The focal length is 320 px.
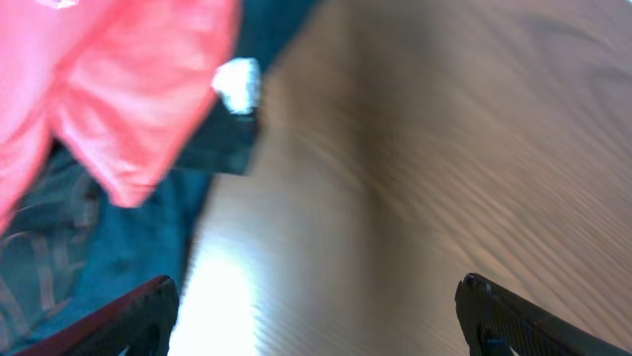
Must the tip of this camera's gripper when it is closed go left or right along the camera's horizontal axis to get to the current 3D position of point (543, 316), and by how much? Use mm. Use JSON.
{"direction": "right", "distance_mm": 47}

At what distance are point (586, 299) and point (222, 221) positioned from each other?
1.281 ft

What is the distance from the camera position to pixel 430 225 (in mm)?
321

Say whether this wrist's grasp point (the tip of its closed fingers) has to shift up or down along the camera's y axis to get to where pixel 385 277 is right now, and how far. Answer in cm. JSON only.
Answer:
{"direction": "down", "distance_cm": 6.3}

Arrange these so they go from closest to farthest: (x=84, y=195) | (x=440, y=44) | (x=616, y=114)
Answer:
(x=84, y=195) → (x=440, y=44) → (x=616, y=114)

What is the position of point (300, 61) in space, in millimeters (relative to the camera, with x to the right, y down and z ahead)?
(-17, -112, 308)

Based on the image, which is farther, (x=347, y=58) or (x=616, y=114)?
(x=616, y=114)

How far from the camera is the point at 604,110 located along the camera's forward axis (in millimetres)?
351

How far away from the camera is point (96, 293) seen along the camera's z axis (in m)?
0.253

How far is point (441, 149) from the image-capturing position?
325 millimetres

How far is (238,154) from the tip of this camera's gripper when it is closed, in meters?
0.198

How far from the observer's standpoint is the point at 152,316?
8.1 centimetres

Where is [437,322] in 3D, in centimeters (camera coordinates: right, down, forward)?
(12.0, 14.5, 31.9)

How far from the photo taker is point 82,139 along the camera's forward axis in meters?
0.232

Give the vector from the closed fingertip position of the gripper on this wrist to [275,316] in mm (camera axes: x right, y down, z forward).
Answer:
(-40, 95, 203)

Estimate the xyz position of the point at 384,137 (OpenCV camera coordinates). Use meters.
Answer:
(0.065, -0.040, 0.317)

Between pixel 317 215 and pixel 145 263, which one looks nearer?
pixel 145 263

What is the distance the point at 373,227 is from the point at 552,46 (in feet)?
0.913

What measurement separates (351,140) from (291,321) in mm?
180

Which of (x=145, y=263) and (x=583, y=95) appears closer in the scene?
(x=145, y=263)

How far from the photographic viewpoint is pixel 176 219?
0.848ft

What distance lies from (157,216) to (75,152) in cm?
7.6

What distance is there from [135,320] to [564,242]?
1.338 feet

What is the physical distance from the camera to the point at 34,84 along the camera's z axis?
0.753 ft

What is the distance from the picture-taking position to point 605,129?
35.0 cm

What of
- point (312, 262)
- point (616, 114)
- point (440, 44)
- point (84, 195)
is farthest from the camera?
point (616, 114)

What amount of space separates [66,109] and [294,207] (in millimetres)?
194
